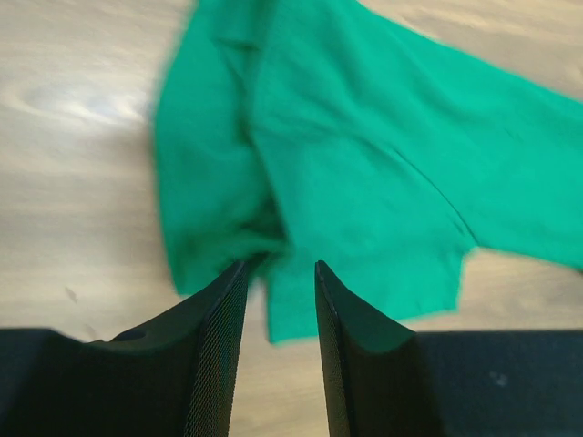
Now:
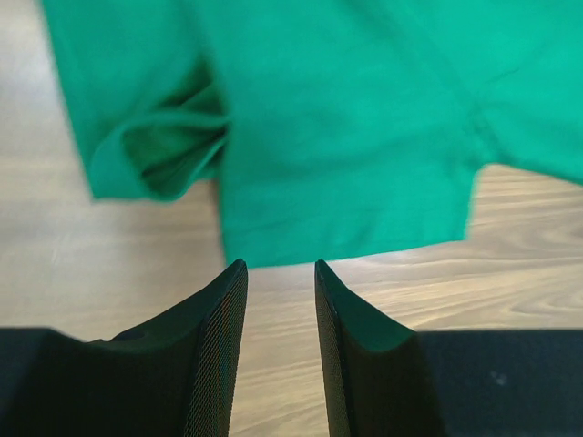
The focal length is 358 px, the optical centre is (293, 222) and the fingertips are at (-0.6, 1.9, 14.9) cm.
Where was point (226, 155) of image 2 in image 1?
[277, 259]
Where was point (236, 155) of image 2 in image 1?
[285, 259]
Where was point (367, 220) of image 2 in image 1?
[381, 300]
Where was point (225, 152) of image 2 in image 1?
[277, 257]
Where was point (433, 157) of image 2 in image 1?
[430, 249]
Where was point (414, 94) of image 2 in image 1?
[414, 205]
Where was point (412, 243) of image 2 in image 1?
[414, 314]
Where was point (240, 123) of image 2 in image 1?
[290, 236]
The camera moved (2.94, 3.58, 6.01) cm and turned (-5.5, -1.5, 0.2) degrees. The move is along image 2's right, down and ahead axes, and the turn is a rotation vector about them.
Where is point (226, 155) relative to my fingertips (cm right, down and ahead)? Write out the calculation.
Same point in image 1: (277, 259)
Lens distortion: small
Without the rotation = (277, 259) rotated by (5.5, 1.5, -0.2) degrees = (287, 225)
Disparity in y = 225 - 155 = 70 px
Pixels from centre = 225 - 222 = 3 px
Depth = (focal length · move down - pixels from centre · move ahead) / disparity = (358 · 3.58 - 3 · 6.01) / 70 = (1281.64 - 18.03) / 70 = 1263.61 / 70 = 18.1 cm
Right of the camera = (x - centre x) · depth / focal length = (226 - 293) · 18.1 / 358 = -3.4 cm
Down from the camera = (y - centre y) · depth / focal length = (155 - 222) · 18.1 / 358 = -3.4 cm
From the fingertips = (right, down, depth) - fingertips = (-3.4, -3.4, 18.1) - (-0.6, 1.9, 14.9) = (-2.8, -5.3, 3.2) cm
If I closed now, would that point be between the fingertips? no
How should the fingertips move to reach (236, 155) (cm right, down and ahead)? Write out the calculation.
Same point in image 1: (285, 259)
Lens distortion: small
Without the rotation = (285, 259) rotated by (5.5, 1.5, -0.2) degrees = (294, 225)
Disparity in y = 225 - 155 = 70 px
Pixels from centre = 225 - 222 = 3 px
Depth = (focal length · move down - pixels from centre · move ahead) / disparity = (358 · 3.58 - 3 · 6.01) / 70 = (1281.64 - 18.03) / 70 = 1263.61 / 70 = 18.1 cm
Right of the camera = (x - centre x) · depth / focal length = (236 - 293) · 18.1 / 358 = -2.9 cm
Down from the camera = (y - centre y) · depth / focal length = (155 - 222) · 18.1 / 358 = -3.4 cm
From the fingertips = (right, down, depth) - fingertips = (-2.9, -3.4, 18.1) - (-0.6, 1.9, 14.9) = (-2.3, -5.3, 3.2) cm
If I closed now, would that point be between the fingertips? no
